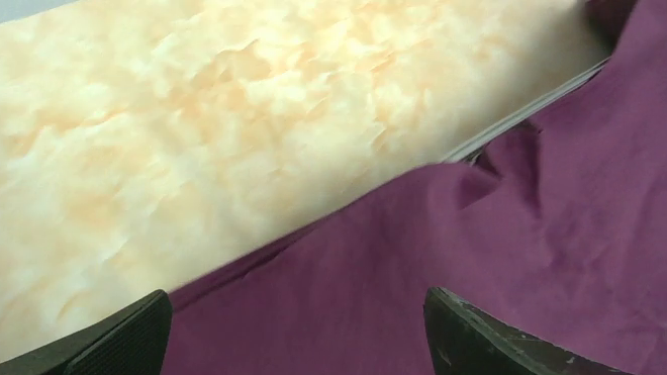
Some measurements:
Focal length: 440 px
The purple cloth at x=568, y=237 sits on which side of the fingers, left or right?
A. right B. left
Answer: A
What's the forward offset of the purple cloth at x=568, y=237 from the fingertips along the tool axis?
A. 0.495 m B. 0.119 m C. 0.191 m D. 0.308 m
Answer: B
